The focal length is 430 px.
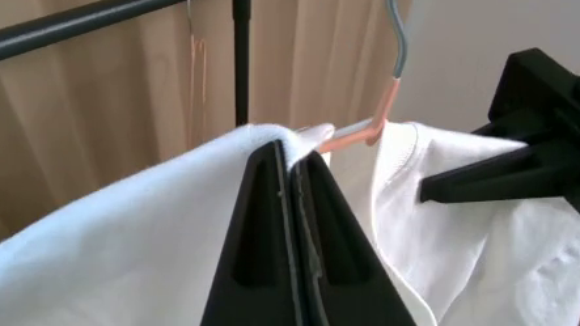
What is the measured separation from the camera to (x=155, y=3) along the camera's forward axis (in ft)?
1.630

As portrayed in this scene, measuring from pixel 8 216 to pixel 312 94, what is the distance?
0.813 metres

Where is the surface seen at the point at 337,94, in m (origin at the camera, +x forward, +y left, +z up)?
(1.335, -0.143, 0.208)

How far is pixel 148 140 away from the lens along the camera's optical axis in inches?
32.35

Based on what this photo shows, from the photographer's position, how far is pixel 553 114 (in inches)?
11.73

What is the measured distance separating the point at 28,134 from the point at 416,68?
125.3 cm

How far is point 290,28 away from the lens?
39.92 inches

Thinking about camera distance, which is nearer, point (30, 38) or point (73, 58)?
point (30, 38)

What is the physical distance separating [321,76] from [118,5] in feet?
2.634

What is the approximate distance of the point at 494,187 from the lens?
0.861ft

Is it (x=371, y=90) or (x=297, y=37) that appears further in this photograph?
(x=371, y=90)

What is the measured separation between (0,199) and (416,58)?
4.259 feet

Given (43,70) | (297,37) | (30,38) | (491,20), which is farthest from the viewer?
(491,20)

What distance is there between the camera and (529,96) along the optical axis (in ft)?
1.044

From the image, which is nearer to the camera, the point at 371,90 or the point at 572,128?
the point at 572,128

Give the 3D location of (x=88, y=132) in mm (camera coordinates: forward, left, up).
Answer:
(716, 348, 53)

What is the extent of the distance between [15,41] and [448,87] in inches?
53.13

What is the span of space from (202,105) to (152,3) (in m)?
0.409

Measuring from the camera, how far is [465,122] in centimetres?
150.8

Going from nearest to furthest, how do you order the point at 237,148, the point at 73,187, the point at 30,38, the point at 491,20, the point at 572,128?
the point at 237,148 < the point at 572,128 < the point at 30,38 < the point at 73,187 < the point at 491,20

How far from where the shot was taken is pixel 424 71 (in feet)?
4.932

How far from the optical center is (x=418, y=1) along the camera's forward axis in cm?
140.6

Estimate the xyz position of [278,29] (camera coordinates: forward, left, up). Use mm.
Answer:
(984, 28, 304)
